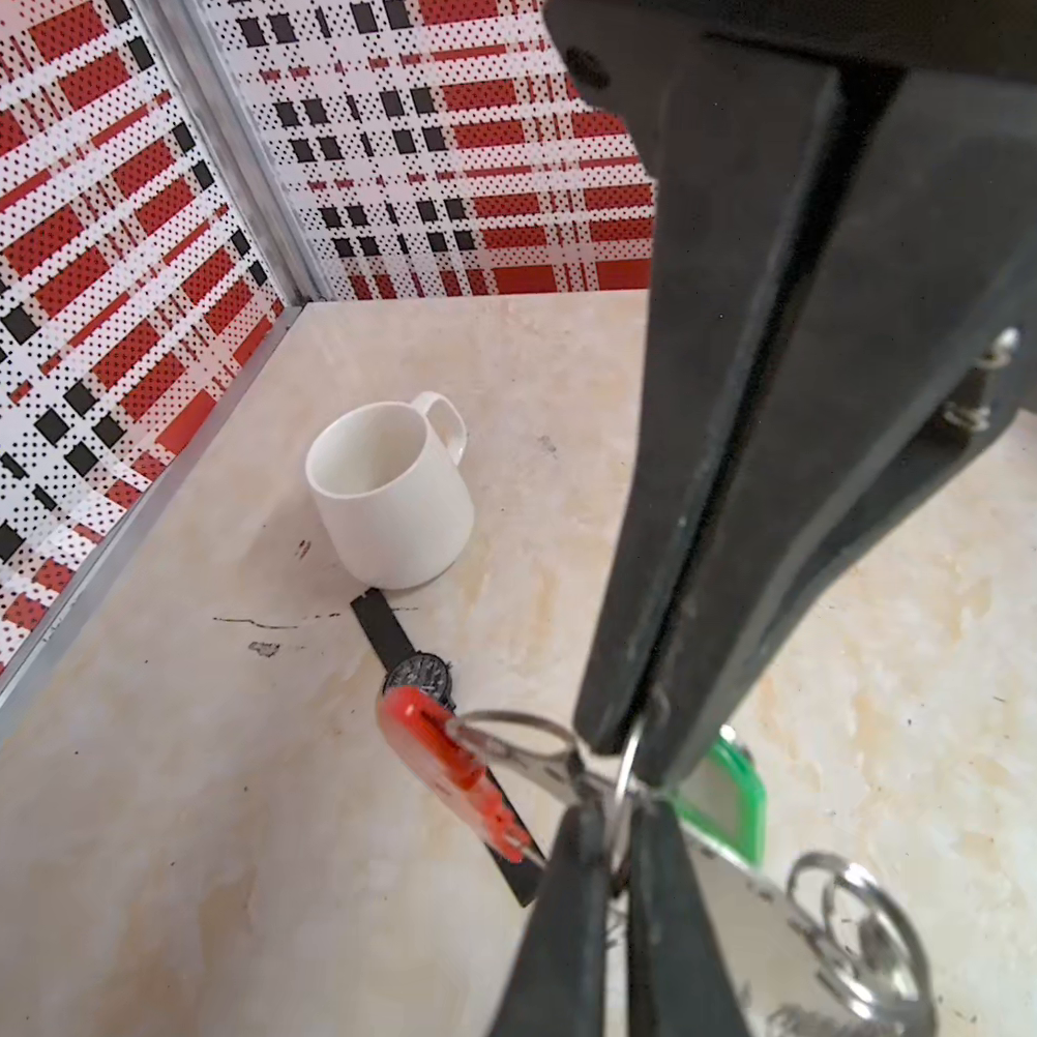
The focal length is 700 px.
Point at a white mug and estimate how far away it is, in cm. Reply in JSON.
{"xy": [390, 494], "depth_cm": 41.7}
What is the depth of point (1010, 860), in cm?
32.4
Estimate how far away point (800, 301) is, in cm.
7.8
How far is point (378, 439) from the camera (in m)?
0.47
